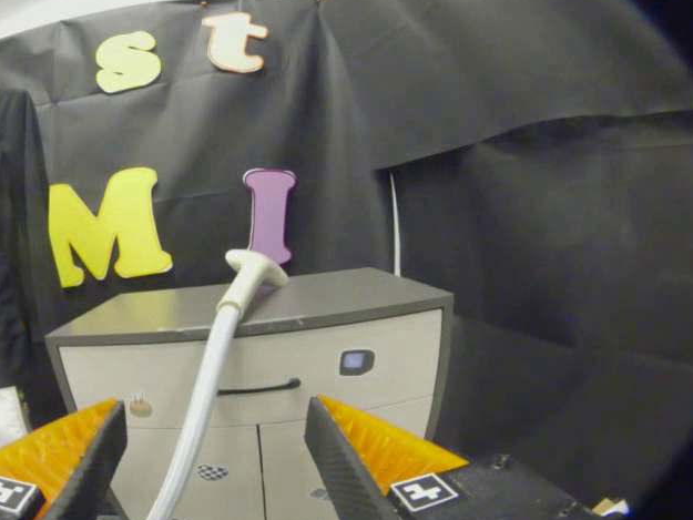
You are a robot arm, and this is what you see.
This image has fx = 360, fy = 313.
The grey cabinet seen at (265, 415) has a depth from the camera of 16.1 inches.
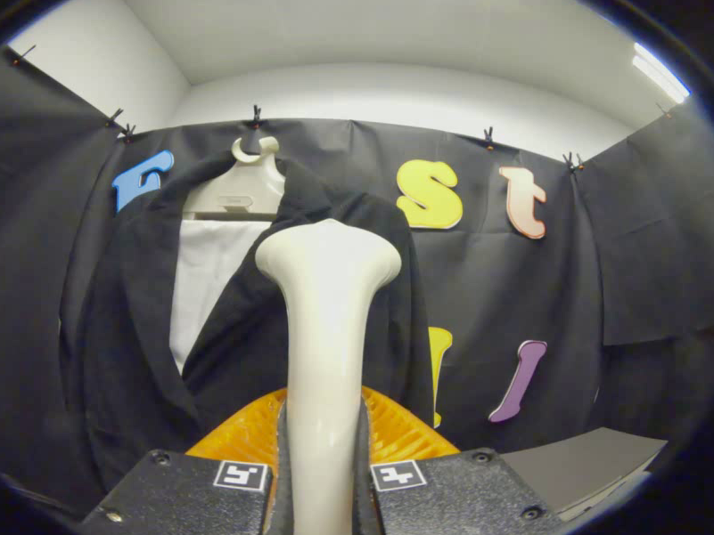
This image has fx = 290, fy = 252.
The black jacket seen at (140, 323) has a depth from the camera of 8.3 inches.
